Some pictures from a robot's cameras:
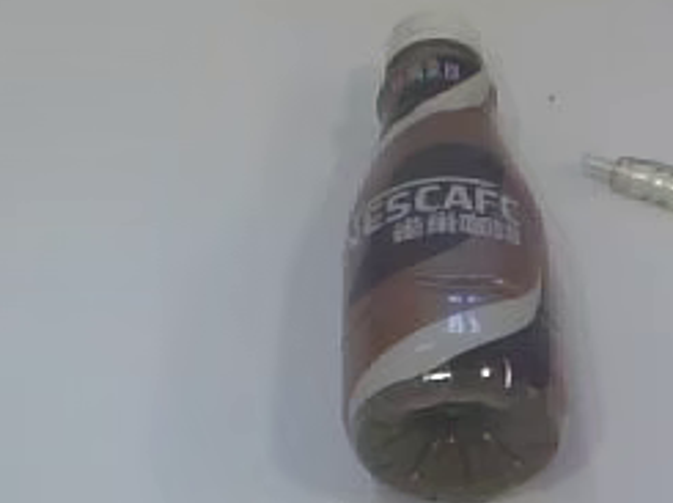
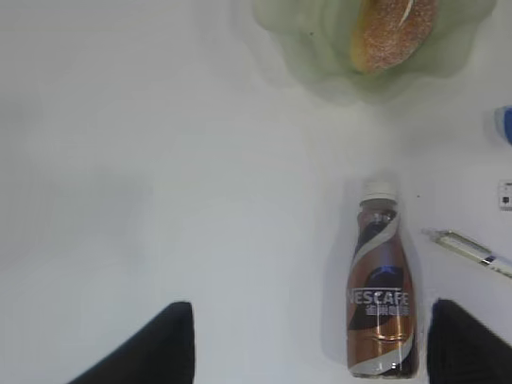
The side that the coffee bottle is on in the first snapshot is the right.
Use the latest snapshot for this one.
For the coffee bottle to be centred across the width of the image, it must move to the left.
